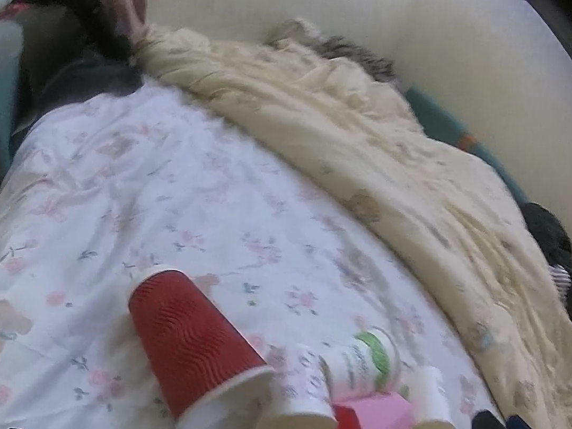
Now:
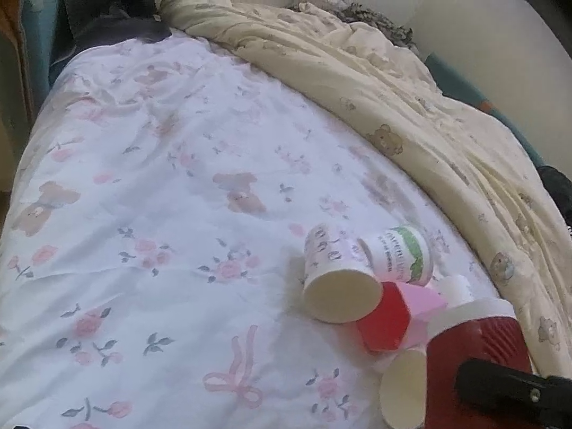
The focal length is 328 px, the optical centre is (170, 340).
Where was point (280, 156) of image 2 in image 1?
[246, 245]
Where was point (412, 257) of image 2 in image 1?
[376, 370]
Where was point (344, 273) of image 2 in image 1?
[297, 416]
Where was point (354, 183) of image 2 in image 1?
[326, 264]
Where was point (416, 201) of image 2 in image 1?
[391, 277]
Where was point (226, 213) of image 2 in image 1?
hidden
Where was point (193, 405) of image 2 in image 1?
out of view
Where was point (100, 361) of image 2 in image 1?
out of view
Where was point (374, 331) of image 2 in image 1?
out of view
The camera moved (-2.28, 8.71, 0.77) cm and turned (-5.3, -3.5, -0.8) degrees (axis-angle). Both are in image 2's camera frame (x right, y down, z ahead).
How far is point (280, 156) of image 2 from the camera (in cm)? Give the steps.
Same point in image 1: (246, 245)
Lens distortion: too large to triangulate
Estimated depth ~ 35.8 cm
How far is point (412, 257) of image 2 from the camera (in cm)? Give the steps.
Same point in image 1: (376, 370)
Lens distortion: too large to triangulate
Estimated depth ~ 24.5 cm
